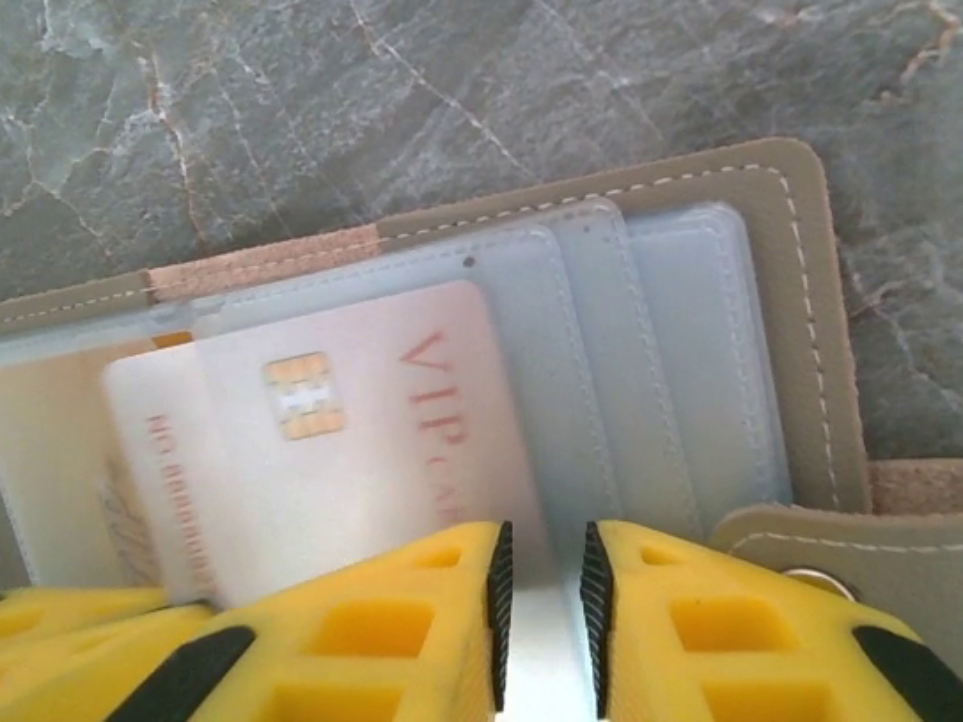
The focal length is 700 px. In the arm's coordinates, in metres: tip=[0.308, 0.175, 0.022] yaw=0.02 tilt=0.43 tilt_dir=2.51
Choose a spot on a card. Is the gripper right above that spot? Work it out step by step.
Card: at (304, 446)
Spot straight below the gripper: (552, 551)
Offset right in the image: about -0.034 m
Offset up in the image: about 0.013 m
Image right, in the arm's axes = (cos(yaw), sin(yaw)) = (cos(0.02), sin(0.02)) = (1.000, 0.020)
Image up, in the arm's axes = (-sin(yaw), cos(yaw)) = (-0.020, 1.000)
Move = offset right * image right + offset up * image up = -0.034 * (1.000, 0.020) + 0.013 * (-0.020, 1.000) = (-0.034, 0.012) m
Target = tip + move = (0.308, 0.175) + (-0.034, 0.012) = (0.274, 0.187) m
Distance to move = sqrt((-0.034)^2 + 0.012^2) = 0.036 m
Lined up (within 0.02 m)? 0.036 >= 0.02, so no
